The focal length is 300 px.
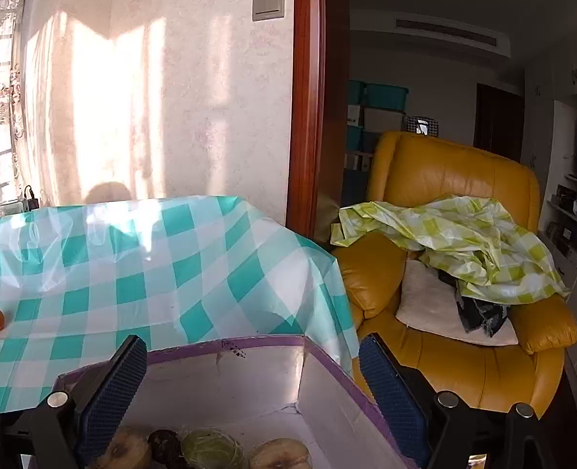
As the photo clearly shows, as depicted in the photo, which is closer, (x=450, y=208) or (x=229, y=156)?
(x=229, y=156)

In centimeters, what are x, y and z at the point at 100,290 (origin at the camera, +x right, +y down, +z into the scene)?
(-33.3, 9.6, 44.8)

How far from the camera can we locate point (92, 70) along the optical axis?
0.801 meters

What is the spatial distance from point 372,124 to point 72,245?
12.794ft

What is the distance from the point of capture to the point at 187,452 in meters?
0.194

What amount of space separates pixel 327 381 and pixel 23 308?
1.794 ft

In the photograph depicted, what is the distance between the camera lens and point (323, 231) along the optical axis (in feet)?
2.700

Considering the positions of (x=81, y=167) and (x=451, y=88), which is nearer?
(x=81, y=167)

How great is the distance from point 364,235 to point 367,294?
27.5cm

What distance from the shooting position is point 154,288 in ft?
1.530

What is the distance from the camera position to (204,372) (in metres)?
0.253

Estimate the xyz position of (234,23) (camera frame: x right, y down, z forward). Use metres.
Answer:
(-0.121, -0.558, 0.629)

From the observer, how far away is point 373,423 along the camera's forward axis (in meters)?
0.190

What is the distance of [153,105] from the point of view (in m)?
0.821

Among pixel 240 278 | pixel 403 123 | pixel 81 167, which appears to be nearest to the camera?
pixel 240 278

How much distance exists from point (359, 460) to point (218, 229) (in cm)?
42.4

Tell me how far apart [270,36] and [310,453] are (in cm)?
79.8

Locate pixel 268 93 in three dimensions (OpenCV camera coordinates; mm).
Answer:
(-40, -341, 665)

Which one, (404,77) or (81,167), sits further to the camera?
(404,77)

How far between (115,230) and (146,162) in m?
0.494

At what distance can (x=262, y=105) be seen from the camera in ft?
2.235

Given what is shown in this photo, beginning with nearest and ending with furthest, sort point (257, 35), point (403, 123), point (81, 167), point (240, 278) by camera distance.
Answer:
1. point (240, 278)
2. point (257, 35)
3. point (81, 167)
4. point (403, 123)

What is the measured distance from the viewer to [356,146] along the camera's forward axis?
3838 mm
